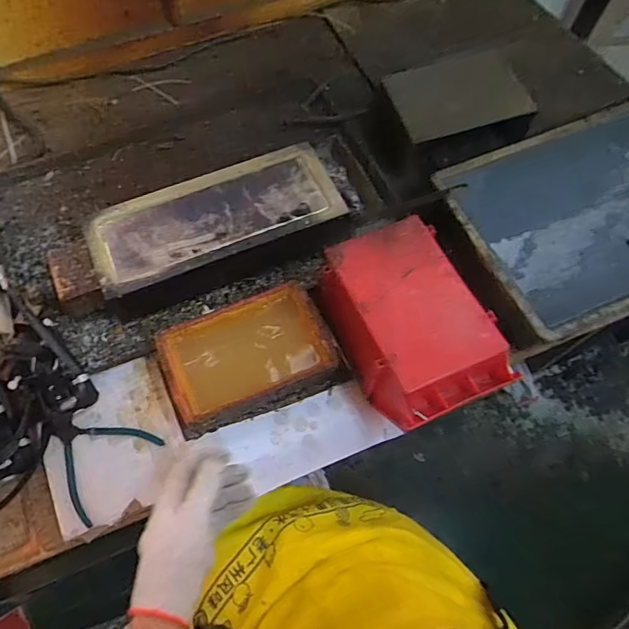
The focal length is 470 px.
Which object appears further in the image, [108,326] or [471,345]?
[108,326]

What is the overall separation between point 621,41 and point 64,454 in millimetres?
1616

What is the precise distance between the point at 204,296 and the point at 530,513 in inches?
54.33

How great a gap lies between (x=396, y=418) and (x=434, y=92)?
573 millimetres

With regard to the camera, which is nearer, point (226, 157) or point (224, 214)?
point (224, 214)

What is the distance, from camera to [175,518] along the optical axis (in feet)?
1.327

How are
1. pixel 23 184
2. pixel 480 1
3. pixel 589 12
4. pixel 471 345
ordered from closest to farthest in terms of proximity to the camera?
pixel 471 345
pixel 23 184
pixel 480 1
pixel 589 12

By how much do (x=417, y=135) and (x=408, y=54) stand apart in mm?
204

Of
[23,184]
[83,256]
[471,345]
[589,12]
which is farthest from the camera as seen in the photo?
[589,12]

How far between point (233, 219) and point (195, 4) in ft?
1.793

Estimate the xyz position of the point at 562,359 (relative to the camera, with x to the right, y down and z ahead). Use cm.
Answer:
(85.2, 16.1, 167.6)

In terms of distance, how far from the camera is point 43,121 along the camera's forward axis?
875 mm

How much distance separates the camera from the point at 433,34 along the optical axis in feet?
3.307

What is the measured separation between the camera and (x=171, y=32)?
37.02 inches

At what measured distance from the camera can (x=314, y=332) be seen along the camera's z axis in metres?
0.608

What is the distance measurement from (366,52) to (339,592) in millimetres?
964

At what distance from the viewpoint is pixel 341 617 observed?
1.498ft

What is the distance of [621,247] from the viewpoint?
782 mm

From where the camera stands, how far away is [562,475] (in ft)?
5.046

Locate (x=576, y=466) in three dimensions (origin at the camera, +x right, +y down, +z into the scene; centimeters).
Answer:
(85.1, 50.1, 156.3)

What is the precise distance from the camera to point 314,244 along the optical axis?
0.712m

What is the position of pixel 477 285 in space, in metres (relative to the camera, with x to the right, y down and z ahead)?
(0.242, -0.041, 0.724)
